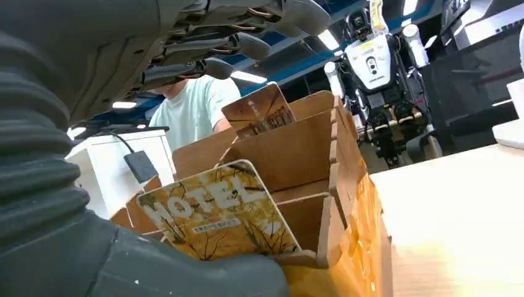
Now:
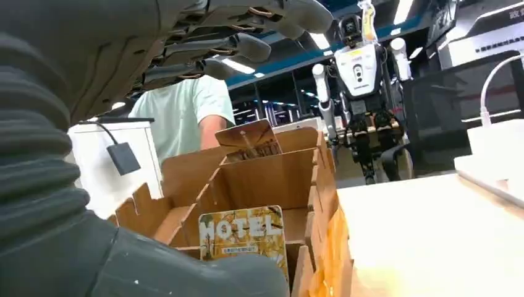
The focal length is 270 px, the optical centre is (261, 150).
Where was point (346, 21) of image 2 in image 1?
[353, 15]
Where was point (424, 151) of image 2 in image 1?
[453, 135]
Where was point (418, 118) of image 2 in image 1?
[441, 104]
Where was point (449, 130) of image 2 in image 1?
[479, 111]
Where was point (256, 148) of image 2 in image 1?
[267, 120]
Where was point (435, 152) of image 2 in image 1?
[465, 136]
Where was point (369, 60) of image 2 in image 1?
[381, 51]
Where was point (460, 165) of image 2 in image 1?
[500, 134]
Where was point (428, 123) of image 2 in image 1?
[454, 106]
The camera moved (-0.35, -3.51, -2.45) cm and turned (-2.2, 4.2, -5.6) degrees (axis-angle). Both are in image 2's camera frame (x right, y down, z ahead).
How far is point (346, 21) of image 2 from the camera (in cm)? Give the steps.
In image 1: (353, 15)
Lens distortion: small
Without the rotation = (353, 15) rotated by (2.2, -4.2, 5.6) degrees = (346, 14)
Shift in y = 14 - 21 = -7 px, too small to triangulate
Estimated depth: about 202.2 cm
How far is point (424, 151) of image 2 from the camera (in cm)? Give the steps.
In image 1: (453, 135)
Lens distortion: small
Without the rotation = (453, 135) rotated by (2.2, -4.2, 5.6) degrees = (426, 143)
Shift in y = 143 - 151 = -8 px, too small to triangulate
Estimated depth: about 129.4 cm
